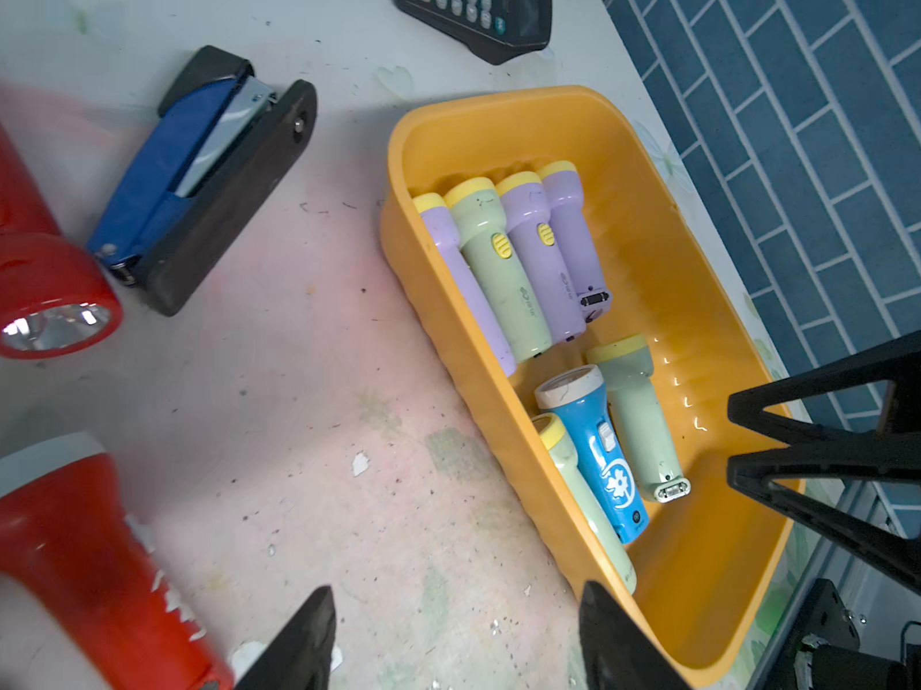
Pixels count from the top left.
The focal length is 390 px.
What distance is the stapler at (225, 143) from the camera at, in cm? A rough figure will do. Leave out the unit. 21
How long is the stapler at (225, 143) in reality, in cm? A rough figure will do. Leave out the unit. 14
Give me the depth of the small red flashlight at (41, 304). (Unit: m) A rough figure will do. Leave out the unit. 0.15
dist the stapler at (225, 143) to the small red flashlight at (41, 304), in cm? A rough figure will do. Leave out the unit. 12
